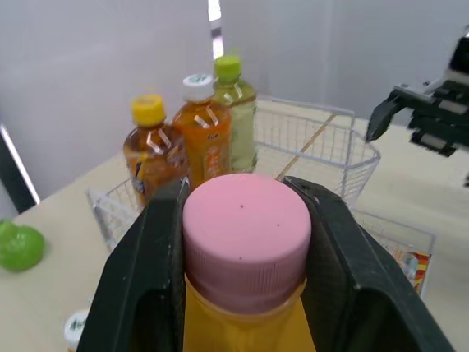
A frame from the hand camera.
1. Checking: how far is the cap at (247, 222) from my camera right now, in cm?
approximately 7.4 cm
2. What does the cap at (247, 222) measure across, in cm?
approximately 2.7 cm
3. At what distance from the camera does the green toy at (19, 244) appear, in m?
approximately 0.504 m
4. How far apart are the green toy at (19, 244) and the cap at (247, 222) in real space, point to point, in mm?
approximately 543 mm
